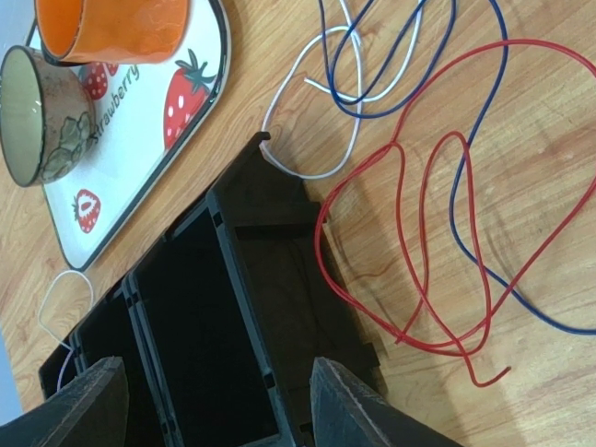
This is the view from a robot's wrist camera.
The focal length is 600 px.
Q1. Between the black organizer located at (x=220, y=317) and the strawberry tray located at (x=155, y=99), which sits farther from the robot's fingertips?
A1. The strawberry tray

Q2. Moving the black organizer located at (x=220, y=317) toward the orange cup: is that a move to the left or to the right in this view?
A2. Left

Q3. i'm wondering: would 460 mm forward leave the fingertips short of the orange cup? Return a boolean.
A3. False

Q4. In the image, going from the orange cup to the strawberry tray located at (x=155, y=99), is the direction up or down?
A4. Down

